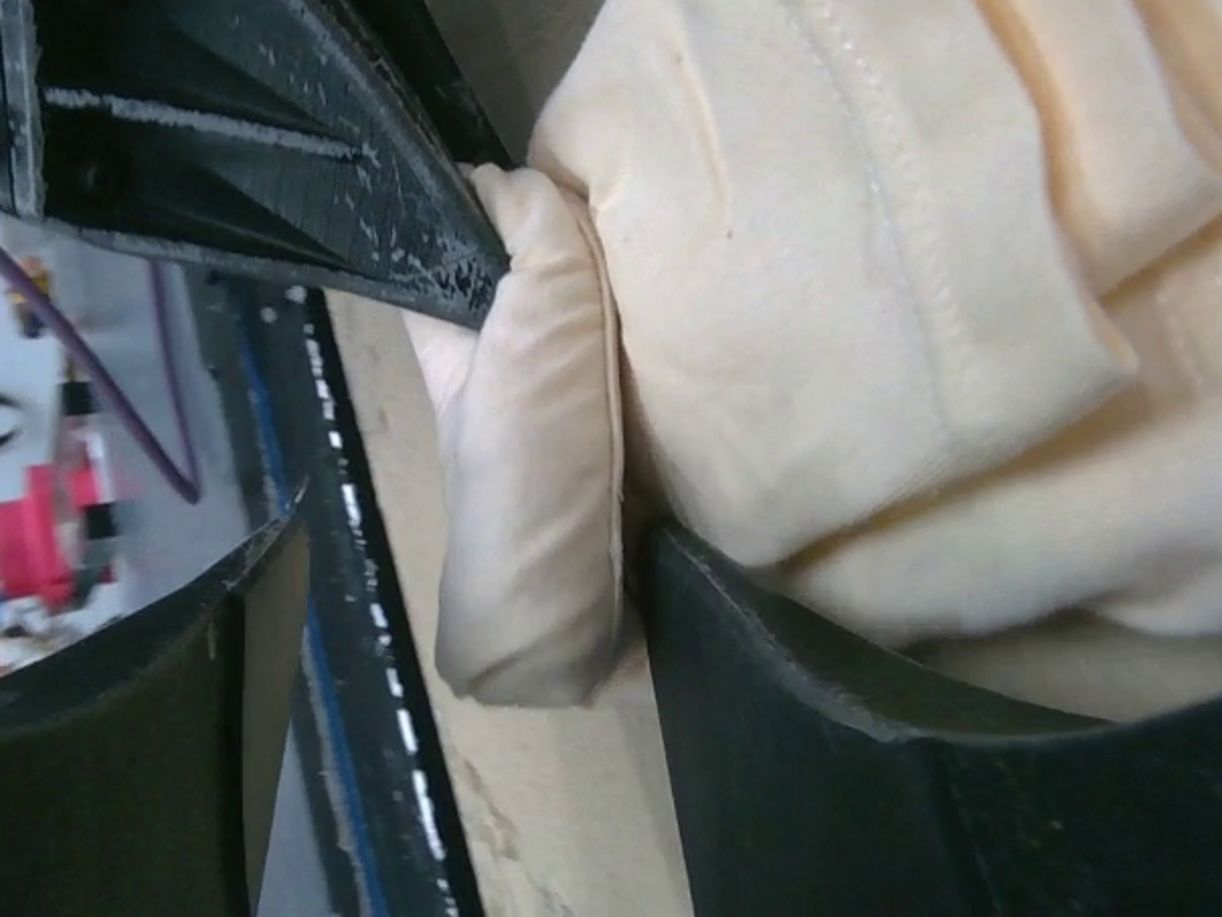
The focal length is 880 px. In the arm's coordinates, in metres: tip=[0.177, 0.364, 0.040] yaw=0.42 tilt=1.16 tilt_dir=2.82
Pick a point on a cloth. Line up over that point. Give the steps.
Cloth: pixel (901, 330)
Where the gripper would land: (560, 519)
Gap right in the picture ≈ 0.064 m
Gap up in the picture ≈ 0.039 m
Picture right, in the arm's axes = (cos(yaw), sin(yaw)) = (cos(0.42), sin(0.42)) = (0.913, 0.408)
Picture up, in the arm's axes = (-sin(yaw), cos(yaw)) = (-0.408, 0.913)
Move = gap right · picture right + gap up · picture up = 0.064 · (0.913, 0.408) + 0.039 · (-0.408, 0.913) = (0.043, 0.062) m
New position = tip + move = (0.177, 0.364) + (0.043, 0.062) = (0.220, 0.426) m
Length of the move = √(0.043² + 0.062²) = 0.075 m
Lined up before the move (within 0.02 m)? 0.075 ≥ 0.02, so no
